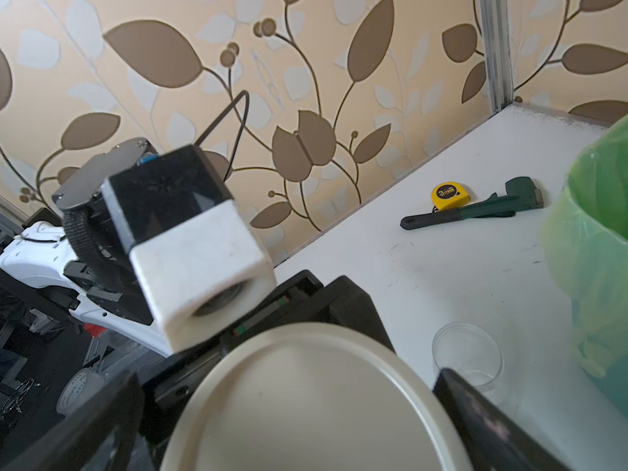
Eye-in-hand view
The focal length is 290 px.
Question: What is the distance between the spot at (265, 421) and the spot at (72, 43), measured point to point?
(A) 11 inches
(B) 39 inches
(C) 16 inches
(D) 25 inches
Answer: D

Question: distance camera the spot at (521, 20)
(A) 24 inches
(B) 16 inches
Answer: A

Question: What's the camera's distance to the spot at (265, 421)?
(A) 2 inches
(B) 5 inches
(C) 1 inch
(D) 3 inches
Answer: D

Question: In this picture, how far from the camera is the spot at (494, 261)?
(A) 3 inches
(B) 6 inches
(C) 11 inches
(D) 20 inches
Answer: D

